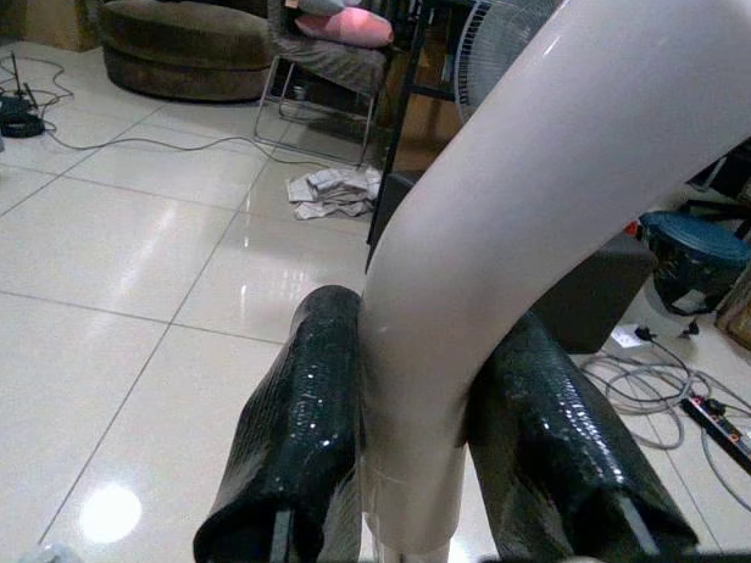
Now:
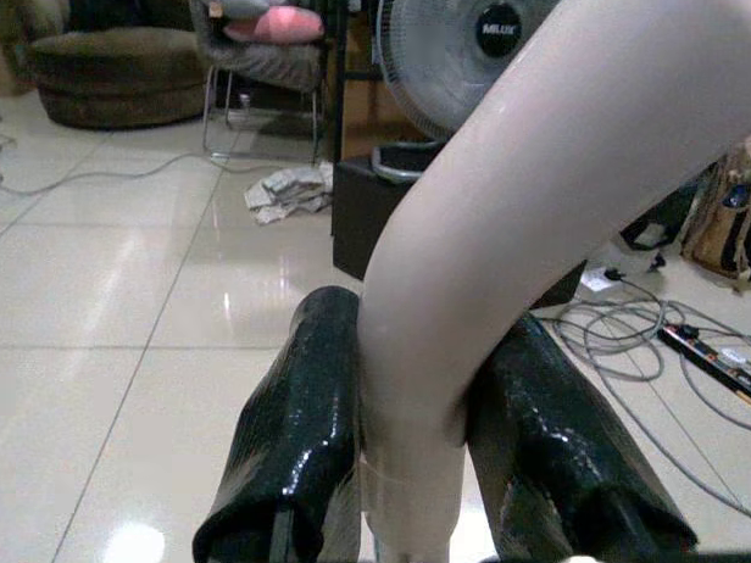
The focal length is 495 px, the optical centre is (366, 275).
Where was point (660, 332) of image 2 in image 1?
[684, 401]
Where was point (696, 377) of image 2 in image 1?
[717, 456]
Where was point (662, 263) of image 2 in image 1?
[695, 331]
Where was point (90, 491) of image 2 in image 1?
[96, 458]
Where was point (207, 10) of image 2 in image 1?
out of view
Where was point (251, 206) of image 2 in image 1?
[292, 199]
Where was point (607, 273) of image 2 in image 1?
[638, 331]
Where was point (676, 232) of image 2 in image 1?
[716, 302]
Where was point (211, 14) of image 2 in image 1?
[287, 3]
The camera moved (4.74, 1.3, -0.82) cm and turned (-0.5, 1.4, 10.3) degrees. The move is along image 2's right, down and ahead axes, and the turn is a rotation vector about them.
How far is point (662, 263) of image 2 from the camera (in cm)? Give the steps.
Same point in image 1: (695, 331)
Lens distortion: small
Corrected for the turn = (695, 331) rotated by (0.5, -1.4, -10.3) degrees = (682, 268)
Disparity in x = 682 − 662 = 20 px
Pixels from centre = 682 − 366 = 316 px
Depth = (focal length × move right − pixels from centre × move ahead) ÷ disparity = (495 × 4.74 − 316 × (-0.82)) ÷ 20 = (2346.3 − (-259.12)) ÷ 20 = 2605.42 ÷ 20 = 130.3 cm
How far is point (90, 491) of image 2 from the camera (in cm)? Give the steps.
Same point in image 1: (96, 458)
Lens distortion: small
Corrected for the turn = (96, 458) rotated by (0.5, -1.4, -10.3) degrees = (118, 502)
Disparity in x = 118 − 90 = 28 px
Pixels from centre = 118 − 366 = -248 px
Depth = (focal length × move right − pixels from centre × move ahead) ÷ disparity = (495 × 4.74 − (-248) × (-0.82)) ÷ 28 = (2346.3 − 203.36) ÷ 28 = 2142.94 ÷ 28 = 76.5 cm
